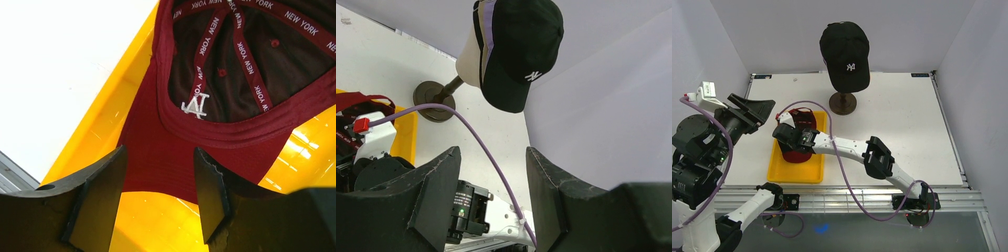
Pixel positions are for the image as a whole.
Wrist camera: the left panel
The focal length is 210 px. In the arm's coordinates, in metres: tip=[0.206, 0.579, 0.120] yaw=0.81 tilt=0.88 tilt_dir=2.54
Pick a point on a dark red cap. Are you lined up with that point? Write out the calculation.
Dark red cap: at (226, 78)
Spot straight below the gripper: (172, 144)
Gap right in the image ≈ 0.052 m
Gap up in the image ≈ 0.070 m
Image right, in the arm's axes = (cos(yaw), sin(yaw)) = (cos(0.81), sin(0.81)) = (0.689, 0.724)
Image up, in the arm's axes = (-sin(yaw), cos(yaw)) = (-0.724, 0.689)
Move = gap right × image right + gap up × image up = 0.052 × (0.689, 0.724) + 0.070 × (-0.724, 0.689) = (-0.015, 0.086) m
New position = tip + move = (0.206, 0.579) + (-0.015, 0.086) = (0.191, 0.665) m
Distance to move = √((-0.015)² + 0.086²) = 0.087 m
Lined up (within 0.02 m)? 0.087 ≥ 0.02, so no
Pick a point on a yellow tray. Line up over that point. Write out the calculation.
Yellow tray: at (100, 128)
Spot straight below the gripper: (172, 144)
Gap right in the image ≈ -0.077 m
Gap up in the image ≈ 0.015 m
Image right, in the arm's axes = (cos(yaw), sin(yaw)) = (cos(0.81), sin(0.81)) = (0.689, 0.724)
Image up, in the arm's axes = (-sin(yaw), cos(yaw)) = (-0.724, 0.689)
Move = gap right × image right + gap up × image up = -0.077 × (0.689, 0.724) + 0.015 × (-0.724, 0.689) = (-0.064, -0.045) m
New position = tip + move = (0.206, 0.579) + (-0.064, -0.045) = (0.142, 0.534) m
Distance to move = √((-0.064)² + (-0.045)²) = 0.078 m
Lined up before moving (within 0.02 m)? 0.078 ≥ 0.02, so no
